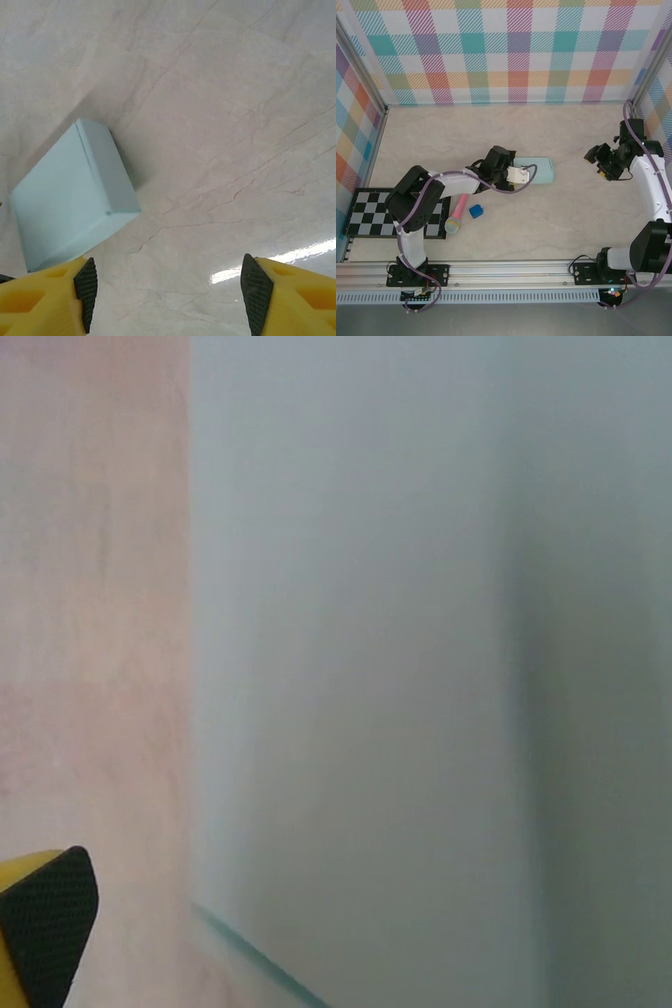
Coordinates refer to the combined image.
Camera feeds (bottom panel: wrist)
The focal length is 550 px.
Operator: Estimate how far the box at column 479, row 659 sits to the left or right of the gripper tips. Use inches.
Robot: right: 1.1 in
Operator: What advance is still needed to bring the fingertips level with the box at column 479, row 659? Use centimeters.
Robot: 4.9 cm
